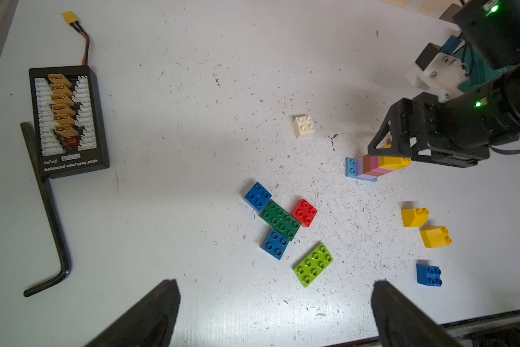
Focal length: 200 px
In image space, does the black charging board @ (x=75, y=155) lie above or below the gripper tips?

above

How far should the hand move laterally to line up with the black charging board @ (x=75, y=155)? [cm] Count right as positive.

-26

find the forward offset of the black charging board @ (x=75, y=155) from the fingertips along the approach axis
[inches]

7

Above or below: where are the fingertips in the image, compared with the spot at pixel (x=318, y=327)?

above

